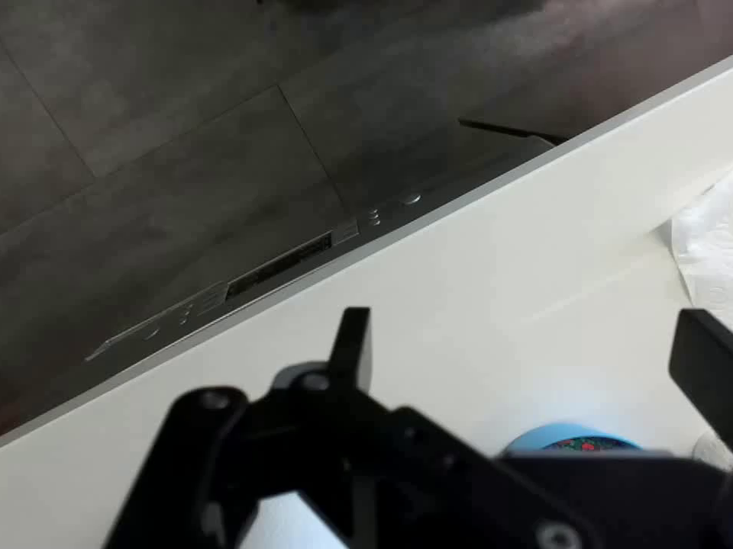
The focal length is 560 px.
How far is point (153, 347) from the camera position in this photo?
1.858 ft

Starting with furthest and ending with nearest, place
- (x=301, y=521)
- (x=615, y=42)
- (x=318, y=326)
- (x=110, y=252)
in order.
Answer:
(x=110, y=252), (x=615, y=42), (x=301, y=521), (x=318, y=326)

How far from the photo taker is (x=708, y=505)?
80mm

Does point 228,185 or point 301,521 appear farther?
point 228,185

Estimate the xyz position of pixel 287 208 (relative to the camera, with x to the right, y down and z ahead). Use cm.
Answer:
(-18.1, -15.3, 132.2)

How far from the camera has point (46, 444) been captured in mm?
530

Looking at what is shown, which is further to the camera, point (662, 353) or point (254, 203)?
point (254, 203)

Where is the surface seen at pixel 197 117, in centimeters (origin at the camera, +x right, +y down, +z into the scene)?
(-37.0, -34.6, 127.3)

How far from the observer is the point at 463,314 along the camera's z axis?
1.606 feet

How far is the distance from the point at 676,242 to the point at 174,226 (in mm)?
1127

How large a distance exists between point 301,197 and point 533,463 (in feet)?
4.11

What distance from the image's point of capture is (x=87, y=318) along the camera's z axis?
1.41 m

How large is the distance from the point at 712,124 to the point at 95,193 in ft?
4.12

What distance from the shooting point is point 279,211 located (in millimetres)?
1323

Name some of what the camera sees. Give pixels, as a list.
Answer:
- cup (712, 450)

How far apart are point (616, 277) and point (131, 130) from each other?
1.14 m

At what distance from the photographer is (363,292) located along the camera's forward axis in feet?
1.59

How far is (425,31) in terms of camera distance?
1214 millimetres
